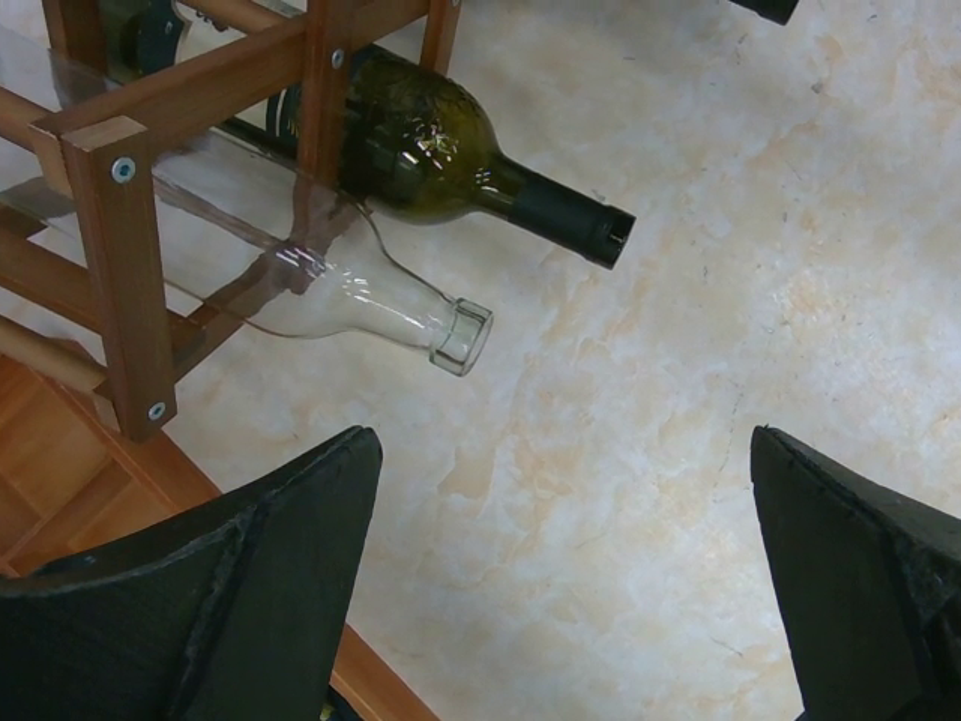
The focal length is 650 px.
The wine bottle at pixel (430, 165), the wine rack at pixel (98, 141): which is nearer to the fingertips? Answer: the wine rack
